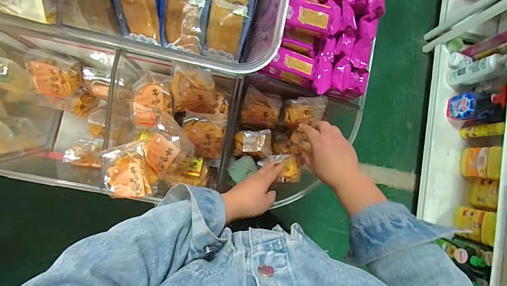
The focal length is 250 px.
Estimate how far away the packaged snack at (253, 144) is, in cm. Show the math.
Edges: (234, 144), (271, 144)
Physical size: about 8.5 cm
Apparent size = 271 - 234 = 37 px
Distance from the camera = focal length * physical size / apparent size = 250 * 8.5 / 37 = 57.4 cm
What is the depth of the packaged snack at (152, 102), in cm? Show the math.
Edges: (152, 71), (152, 126)
Physical size: about 11.0 cm
Apparent size = 126 - 71 = 55 px
Distance from the camera = focal length * physical size / apparent size = 250 * 11.0 / 55 = 50.0 cm
